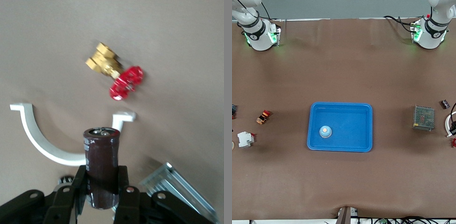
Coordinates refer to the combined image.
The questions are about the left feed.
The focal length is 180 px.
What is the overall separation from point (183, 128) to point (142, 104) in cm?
6.7

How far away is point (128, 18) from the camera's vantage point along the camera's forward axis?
0.777 ft

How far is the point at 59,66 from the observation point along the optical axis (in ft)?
0.908

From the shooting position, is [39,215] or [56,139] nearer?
[39,215]

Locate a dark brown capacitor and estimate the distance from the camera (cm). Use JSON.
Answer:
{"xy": [102, 158], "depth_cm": 13.6}

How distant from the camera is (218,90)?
0.229 metres

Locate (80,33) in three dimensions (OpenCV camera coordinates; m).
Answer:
(-0.046, -0.111, 0.257)

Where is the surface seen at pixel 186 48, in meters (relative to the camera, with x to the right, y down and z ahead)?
(0.095, -0.081, 0.227)

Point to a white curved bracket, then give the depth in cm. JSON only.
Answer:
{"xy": [42, 139], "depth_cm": 30.9}

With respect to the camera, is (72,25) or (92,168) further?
(72,25)

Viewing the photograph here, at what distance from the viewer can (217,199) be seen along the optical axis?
0.861 ft

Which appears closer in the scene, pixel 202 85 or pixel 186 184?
pixel 202 85

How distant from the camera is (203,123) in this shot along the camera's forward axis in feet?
0.797

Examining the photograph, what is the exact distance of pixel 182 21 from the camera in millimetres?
222

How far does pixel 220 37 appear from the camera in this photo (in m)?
0.215

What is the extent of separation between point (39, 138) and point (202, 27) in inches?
11.36

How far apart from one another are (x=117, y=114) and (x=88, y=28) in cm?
12.6

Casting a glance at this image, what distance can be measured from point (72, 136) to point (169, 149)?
6.12 inches

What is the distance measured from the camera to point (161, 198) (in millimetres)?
105
